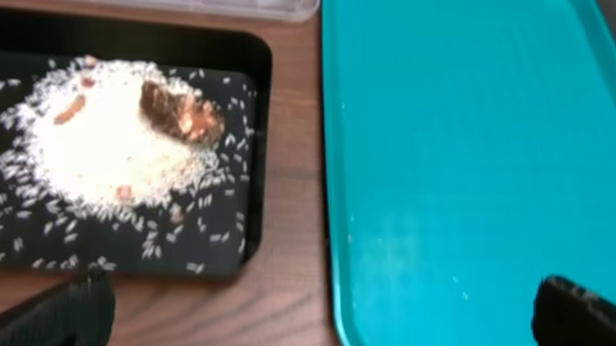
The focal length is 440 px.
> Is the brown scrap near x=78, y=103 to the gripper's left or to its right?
I'd say left.
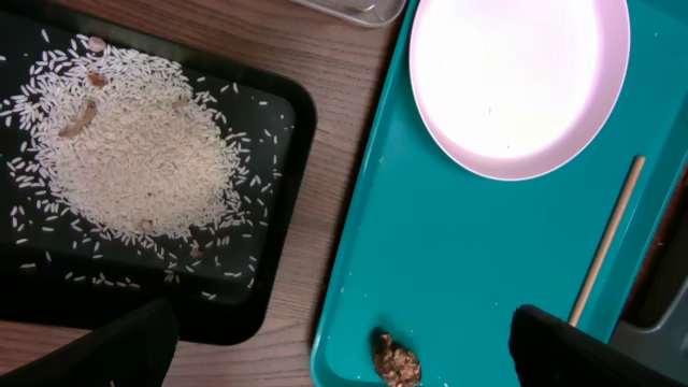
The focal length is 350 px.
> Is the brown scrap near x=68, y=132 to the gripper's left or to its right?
I'd say left.
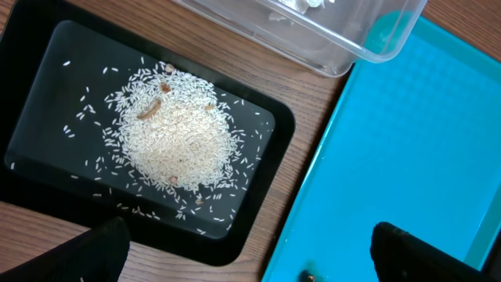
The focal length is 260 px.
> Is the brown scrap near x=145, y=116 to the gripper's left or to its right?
I'd say left.
